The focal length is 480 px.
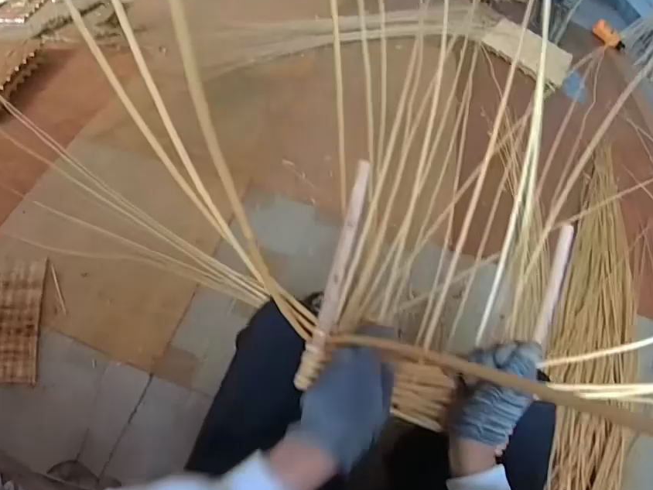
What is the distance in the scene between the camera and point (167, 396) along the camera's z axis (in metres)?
0.923

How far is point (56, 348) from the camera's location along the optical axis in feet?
3.072

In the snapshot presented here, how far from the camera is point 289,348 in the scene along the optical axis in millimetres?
504

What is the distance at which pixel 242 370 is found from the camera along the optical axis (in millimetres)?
525

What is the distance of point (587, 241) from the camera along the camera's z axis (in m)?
1.426

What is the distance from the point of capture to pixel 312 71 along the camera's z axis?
176.3 cm

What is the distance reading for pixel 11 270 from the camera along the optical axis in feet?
3.345

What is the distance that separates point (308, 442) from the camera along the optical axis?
36.8 cm

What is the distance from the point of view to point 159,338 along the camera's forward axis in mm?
995

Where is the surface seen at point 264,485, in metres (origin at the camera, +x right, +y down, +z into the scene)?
(-0.041, 0.190, 0.338)
